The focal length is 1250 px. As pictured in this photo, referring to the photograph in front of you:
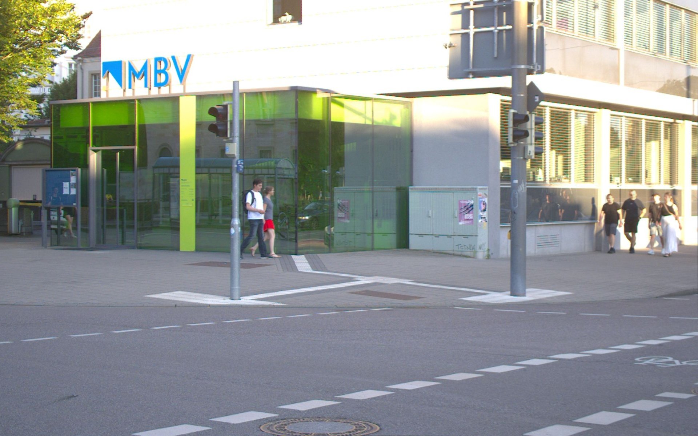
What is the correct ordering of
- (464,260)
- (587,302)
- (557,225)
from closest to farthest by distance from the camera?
(587,302)
(464,260)
(557,225)

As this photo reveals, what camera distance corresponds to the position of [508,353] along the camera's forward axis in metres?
12.7

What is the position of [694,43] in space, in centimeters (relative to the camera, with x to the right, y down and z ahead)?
(1127, -548, 4036)

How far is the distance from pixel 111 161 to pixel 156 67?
5.67 metres

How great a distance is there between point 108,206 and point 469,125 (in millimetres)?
9520

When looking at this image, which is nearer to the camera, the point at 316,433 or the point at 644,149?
the point at 316,433

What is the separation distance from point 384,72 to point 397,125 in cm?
142

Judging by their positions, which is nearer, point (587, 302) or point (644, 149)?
point (587, 302)

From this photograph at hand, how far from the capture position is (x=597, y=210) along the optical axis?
35.6 meters

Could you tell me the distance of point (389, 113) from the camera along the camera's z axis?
32835 mm

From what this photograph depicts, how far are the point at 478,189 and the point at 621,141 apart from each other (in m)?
7.85

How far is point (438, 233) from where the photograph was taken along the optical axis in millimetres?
31252

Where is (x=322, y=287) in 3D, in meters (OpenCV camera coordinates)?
(-0.42, 1.29, 21.76)

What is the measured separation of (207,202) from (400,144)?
18.3ft

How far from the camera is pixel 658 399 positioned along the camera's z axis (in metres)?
9.63

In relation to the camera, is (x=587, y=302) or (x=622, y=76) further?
(x=622, y=76)

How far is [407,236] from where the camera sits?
3196 cm

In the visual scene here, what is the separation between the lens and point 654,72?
37.1m

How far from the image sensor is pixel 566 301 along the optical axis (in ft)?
69.9

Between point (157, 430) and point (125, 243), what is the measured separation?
24.3 m

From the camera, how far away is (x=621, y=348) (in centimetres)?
1340

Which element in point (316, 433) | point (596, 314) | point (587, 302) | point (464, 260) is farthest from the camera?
point (464, 260)

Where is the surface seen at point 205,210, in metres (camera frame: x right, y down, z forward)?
(-3.39, -0.09, 30.05)
